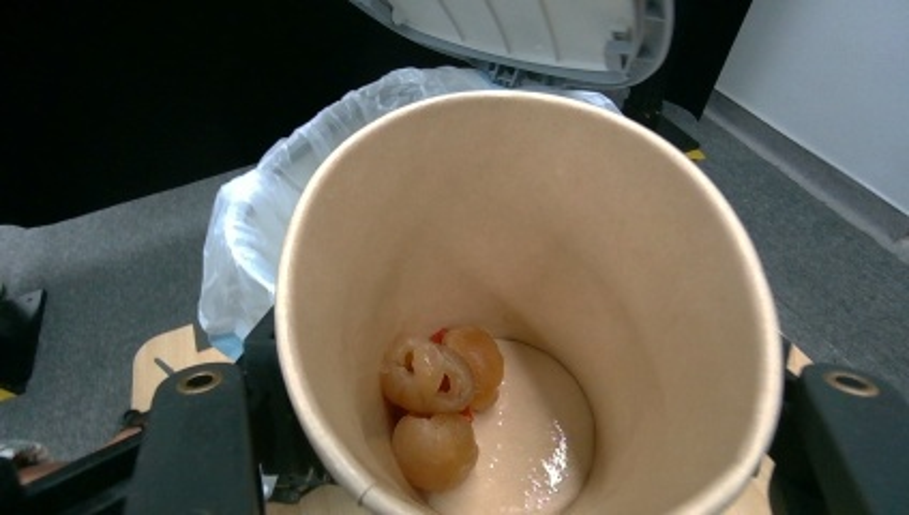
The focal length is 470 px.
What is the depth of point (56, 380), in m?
1.19
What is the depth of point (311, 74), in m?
1.19
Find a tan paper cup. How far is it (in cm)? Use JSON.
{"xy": [502, 213], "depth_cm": 12.7}
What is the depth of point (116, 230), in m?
1.54
